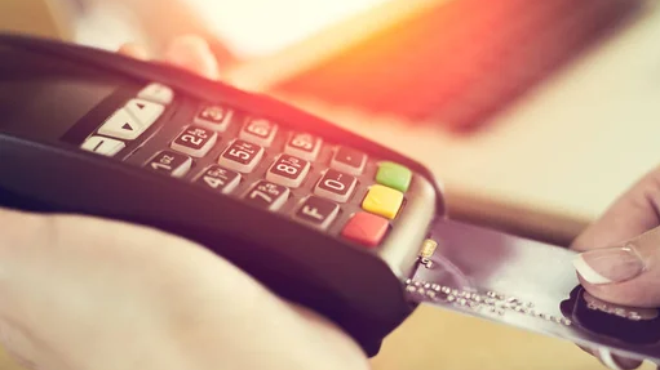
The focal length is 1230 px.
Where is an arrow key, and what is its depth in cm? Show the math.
Location: (122, 126)
Endpoints: (100, 126), (147, 126)
Size in the image = 147 - 100 = 47 px
True size ≈ 1.3 cm
Depth = focal length * true size / size in the image = 1230 * 1.3 / 47 = 34.0 cm
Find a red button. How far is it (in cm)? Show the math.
Location: (366, 228)
Endpoints: (342, 230), (389, 226)
Size in the image = sqrt((389 - 342)^2 + (230 - 226)^2) = 47 px
True size ≈ 1.2 cm
Depth = focal length * true size / size in the image = 1230 * 1.2 / 47 = 31.4 cm
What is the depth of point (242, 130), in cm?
35.0
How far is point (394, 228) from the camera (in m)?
0.33
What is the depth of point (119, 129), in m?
0.33
